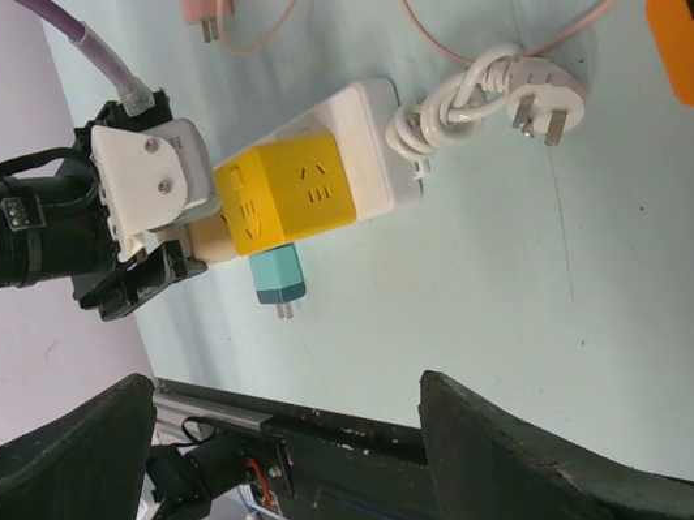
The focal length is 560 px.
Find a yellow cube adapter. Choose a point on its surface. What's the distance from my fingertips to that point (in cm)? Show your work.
Where the fingertips would meet: at (285, 379), depth ≈ 14.9 cm
Yellow cube adapter: at (285, 189), depth ≈ 32.8 cm
Forward = object depth - fingertip depth = 32.8 - 14.9 = 17.9 cm
Right of the fingertips ≈ -0.1 cm
Down from the fingertips ≈ -9.0 cm
Straight-line distance = √(forward² + right² + down²) = √(17.9² + (-0.1)² + (-9.0)²) = 20.0 cm
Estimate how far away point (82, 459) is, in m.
0.094
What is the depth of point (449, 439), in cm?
12.0
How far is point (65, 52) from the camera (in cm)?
74.0
